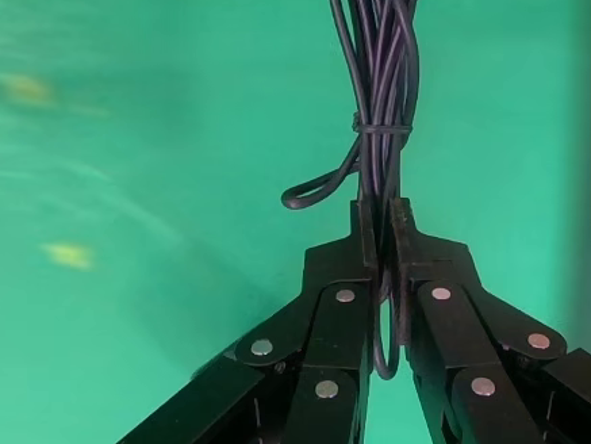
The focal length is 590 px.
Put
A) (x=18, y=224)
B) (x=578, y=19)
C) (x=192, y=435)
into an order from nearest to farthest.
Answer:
(x=192, y=435) → (x=18, y=224) → (x=578, y=19)

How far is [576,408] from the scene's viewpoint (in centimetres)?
8.8

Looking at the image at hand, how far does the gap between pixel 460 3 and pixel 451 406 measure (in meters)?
0.267

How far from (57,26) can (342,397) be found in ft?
0.705

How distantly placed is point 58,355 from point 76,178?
84 millimetres

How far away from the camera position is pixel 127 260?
0.925 feet

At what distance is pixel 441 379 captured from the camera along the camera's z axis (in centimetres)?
9.5

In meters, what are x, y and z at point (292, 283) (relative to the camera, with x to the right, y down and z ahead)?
(-0.001, 0.033, 0.316)

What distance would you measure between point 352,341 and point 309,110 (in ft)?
0.675

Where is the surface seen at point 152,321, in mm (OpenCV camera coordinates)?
(-69, 48, 294)

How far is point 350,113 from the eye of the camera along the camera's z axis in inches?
11.83

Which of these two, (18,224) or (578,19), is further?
(578,19)

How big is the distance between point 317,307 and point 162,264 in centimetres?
18.7

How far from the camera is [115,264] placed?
0.920 feet

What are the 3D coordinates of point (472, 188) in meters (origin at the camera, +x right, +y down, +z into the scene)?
(0.105, -0.020, 0.342)

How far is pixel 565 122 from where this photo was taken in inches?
13.88

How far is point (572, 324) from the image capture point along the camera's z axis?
1.327 feet

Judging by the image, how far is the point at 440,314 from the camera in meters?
0.106

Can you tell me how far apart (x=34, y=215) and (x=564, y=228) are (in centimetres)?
31.1

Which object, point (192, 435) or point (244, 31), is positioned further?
point (244, 31)

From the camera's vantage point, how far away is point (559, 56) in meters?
0.337

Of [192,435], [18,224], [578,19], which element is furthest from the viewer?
[578,19]

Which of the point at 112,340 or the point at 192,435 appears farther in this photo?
the point at 112,340
